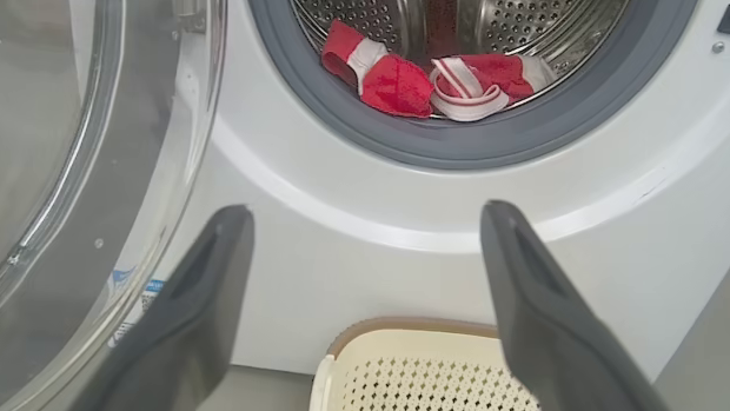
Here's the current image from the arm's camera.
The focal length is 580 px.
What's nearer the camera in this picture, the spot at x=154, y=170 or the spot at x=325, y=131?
The spot at x=154, y=170

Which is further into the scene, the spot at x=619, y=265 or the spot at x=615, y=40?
The spot at x=619, y=265

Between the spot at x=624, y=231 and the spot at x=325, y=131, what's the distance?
27.5 centimetres

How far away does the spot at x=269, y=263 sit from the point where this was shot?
55.2 centimetres

